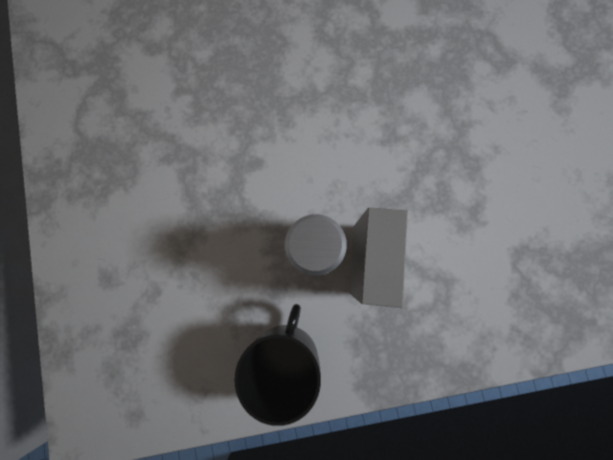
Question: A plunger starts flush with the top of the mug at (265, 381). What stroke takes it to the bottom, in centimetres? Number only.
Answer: 7.2

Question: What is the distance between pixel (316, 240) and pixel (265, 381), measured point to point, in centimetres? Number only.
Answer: 21.7

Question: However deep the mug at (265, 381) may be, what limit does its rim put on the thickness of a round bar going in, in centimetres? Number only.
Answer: 8.0

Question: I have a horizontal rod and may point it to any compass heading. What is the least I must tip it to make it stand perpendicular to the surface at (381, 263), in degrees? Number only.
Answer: 90

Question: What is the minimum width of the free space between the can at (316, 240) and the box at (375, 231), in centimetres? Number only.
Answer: 1.7

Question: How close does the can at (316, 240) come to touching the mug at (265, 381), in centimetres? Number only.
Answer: 3.7

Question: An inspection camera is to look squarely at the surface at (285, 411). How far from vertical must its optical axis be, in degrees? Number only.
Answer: 88

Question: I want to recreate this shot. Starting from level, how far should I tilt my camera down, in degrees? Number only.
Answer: 83

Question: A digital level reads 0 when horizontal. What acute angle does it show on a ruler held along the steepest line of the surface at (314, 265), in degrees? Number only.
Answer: 3

